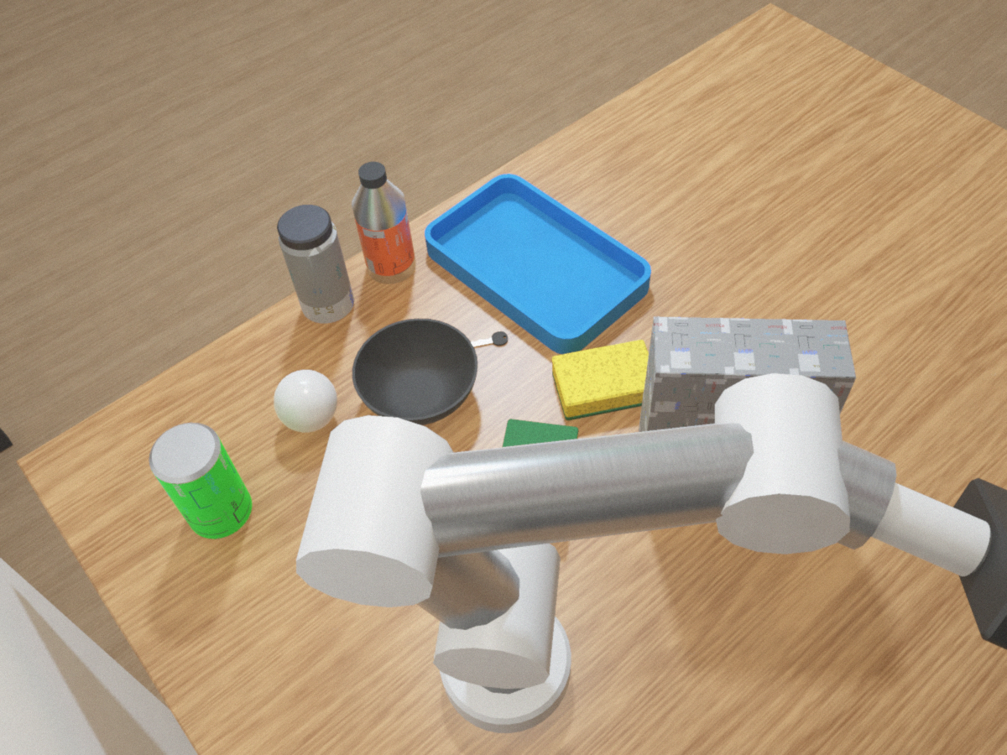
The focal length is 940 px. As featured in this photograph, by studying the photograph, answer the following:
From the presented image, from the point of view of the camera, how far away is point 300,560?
59.5 cm

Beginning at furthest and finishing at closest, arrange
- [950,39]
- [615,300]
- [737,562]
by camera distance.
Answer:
1. [950,39]
2. [615,300]
3. [737,562]

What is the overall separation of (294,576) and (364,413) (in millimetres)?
198

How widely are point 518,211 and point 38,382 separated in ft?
5.136

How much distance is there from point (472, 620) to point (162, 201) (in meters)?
2.230

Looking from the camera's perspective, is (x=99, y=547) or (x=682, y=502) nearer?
(x=682, y=502)

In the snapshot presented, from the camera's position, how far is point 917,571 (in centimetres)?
90.0

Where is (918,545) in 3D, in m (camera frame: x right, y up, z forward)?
(0.287, -0.116, 0.652)

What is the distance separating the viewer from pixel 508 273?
114.2 cm

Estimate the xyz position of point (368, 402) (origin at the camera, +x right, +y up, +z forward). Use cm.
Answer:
(-14.4, -2.6, 100.6)

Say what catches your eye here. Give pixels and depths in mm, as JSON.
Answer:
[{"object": "bowl", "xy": [415, 370], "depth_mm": 1061}, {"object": "sponge", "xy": [601, 379], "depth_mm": 1009}]

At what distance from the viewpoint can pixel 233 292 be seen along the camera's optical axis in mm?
2400

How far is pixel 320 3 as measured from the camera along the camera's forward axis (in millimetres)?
3133

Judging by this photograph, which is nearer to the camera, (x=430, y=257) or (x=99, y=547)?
(x=99, y=547)

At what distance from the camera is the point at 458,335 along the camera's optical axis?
3.392 feet

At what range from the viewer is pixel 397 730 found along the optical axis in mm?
836

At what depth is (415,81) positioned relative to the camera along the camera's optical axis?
2868 mm

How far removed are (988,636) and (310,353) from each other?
2.444 ft
